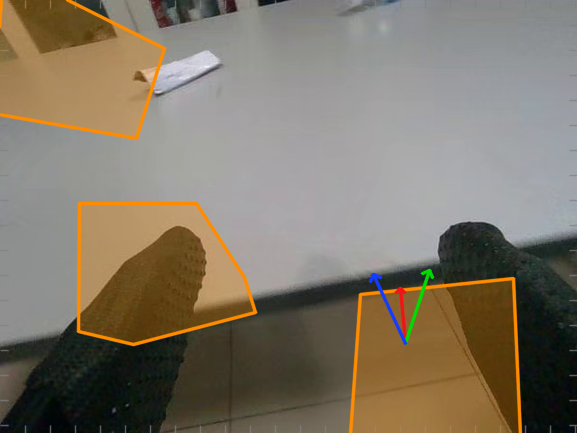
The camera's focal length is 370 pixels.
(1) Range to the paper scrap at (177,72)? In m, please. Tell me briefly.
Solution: The camera is separated from the paper scrap at (177,72) by 0.432 m.
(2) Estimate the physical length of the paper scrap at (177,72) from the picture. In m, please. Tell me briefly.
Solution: Tip to tip, the paper scrap at (177,72) measures about 0.093 m.
